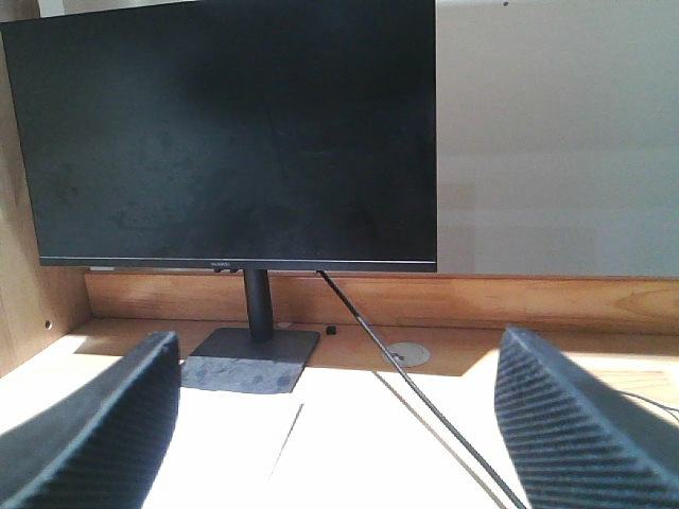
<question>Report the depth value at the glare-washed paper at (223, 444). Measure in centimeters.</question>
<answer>Roughly 56.9 centimeters.</answer>
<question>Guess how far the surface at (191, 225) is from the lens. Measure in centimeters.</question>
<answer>About 66.8 centimeters from the camera.</answer>
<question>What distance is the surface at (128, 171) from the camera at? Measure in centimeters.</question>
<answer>66.9 centimeters.</answer>
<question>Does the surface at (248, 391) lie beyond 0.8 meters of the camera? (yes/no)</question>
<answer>no</answer>
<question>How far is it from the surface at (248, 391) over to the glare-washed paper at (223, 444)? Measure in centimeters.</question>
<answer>10.3 centimeters</answer>
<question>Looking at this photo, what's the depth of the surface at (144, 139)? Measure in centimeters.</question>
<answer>It's about 65.3 centimeters away.</answer>
